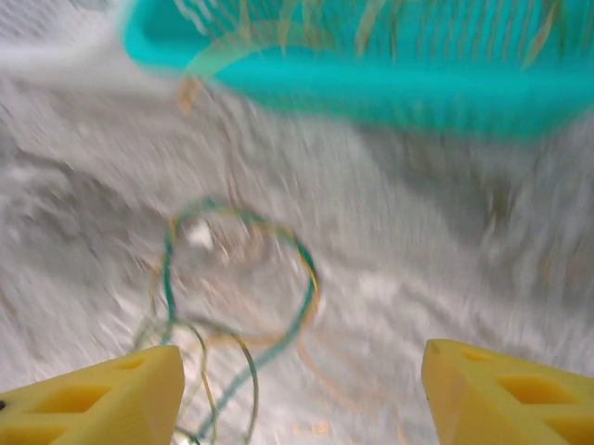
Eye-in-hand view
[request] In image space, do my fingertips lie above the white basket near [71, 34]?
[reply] no
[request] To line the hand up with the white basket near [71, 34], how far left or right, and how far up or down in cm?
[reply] 23.8 centimetres left / 9.0 centimetres up
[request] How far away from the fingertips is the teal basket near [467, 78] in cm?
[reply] 10.9 centimetres
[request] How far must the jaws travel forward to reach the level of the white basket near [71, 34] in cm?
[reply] 35.6 centimetres
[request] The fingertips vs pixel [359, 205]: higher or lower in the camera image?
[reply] lower
